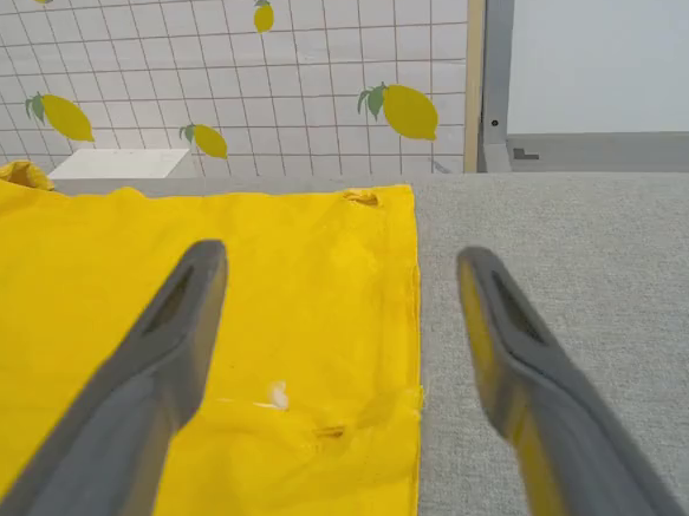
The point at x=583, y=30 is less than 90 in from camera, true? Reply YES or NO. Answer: YES.
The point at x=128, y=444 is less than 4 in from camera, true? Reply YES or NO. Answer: YES.
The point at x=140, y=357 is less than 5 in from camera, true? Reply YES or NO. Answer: YES.
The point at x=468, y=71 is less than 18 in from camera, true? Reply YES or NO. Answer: NO.
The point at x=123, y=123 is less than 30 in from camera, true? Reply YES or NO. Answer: NO.
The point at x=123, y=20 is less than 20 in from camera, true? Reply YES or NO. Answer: NO.
